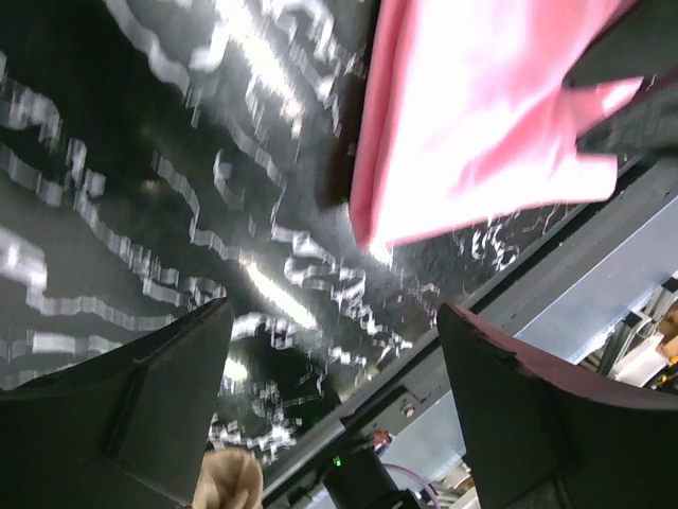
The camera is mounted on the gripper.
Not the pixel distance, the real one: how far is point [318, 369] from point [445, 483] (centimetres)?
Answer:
About 71.5 centimetres
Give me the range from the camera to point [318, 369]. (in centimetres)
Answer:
About 32.0 centimetres
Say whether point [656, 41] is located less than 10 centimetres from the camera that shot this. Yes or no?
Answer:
No
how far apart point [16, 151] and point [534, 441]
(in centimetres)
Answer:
About 17.0 centimetres
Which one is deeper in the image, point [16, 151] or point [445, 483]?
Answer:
Point [445, 483]
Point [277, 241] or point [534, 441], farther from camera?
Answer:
Point [277, 241]
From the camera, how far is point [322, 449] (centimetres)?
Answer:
About 42.0 centimetres
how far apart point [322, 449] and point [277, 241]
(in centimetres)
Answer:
About 28.7 centimetres
